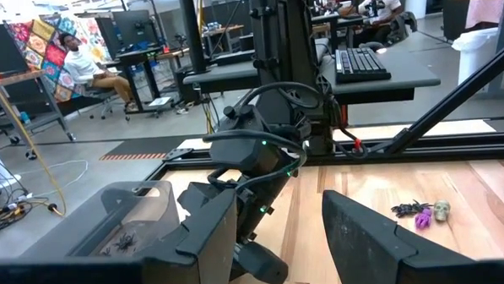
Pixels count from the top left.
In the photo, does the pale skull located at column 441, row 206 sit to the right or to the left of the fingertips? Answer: right
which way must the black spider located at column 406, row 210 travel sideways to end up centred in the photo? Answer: left
